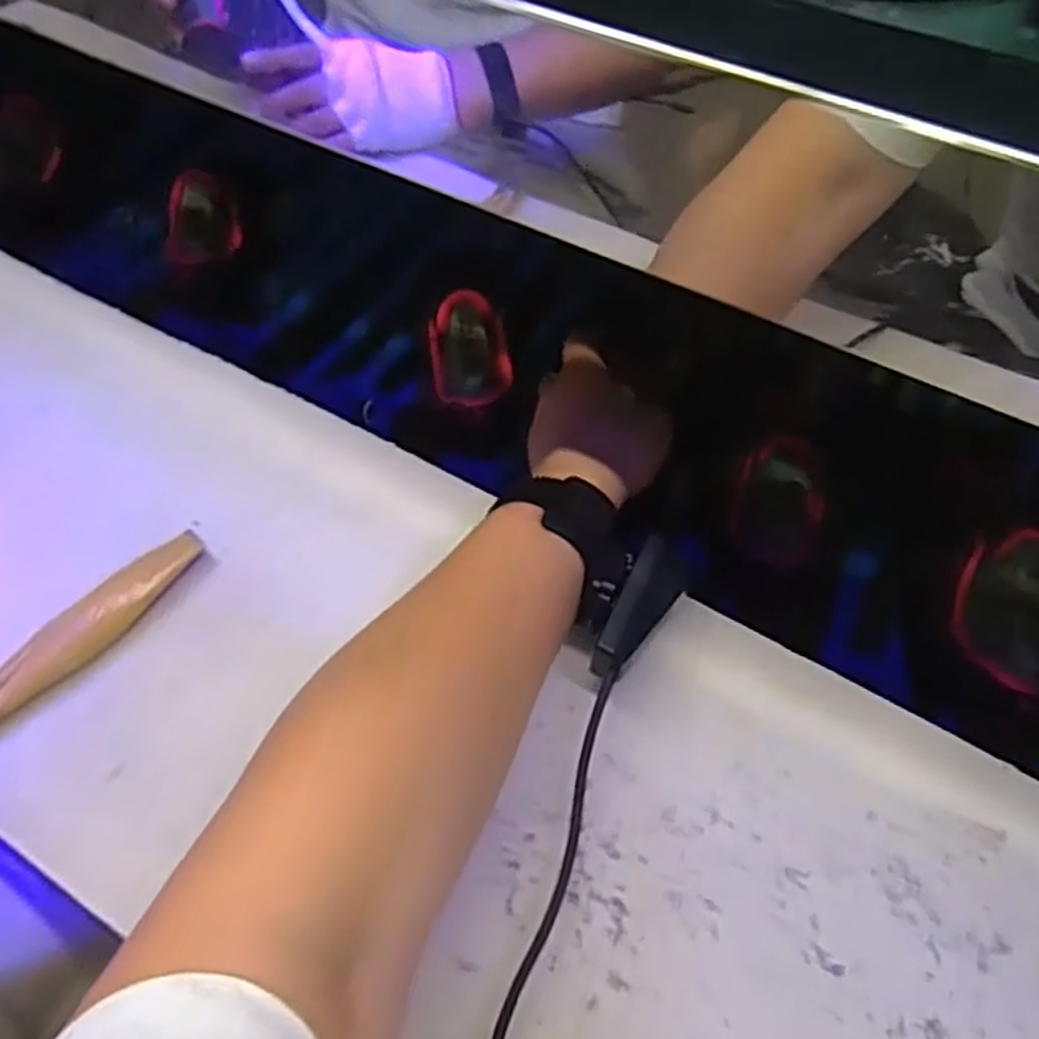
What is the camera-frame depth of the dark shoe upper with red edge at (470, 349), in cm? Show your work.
Edge pixels: (470, 289), (470, 411)
Physical span across the line of sight ≈ 8.3 cm
Span in the image = 411 − 289 = 122 px
Focal length ≈ 830 px
Distance from the camera = focal length × physical span ÷ span in the image = 830 × 8.3 ÷ 122 = 56.5 cm
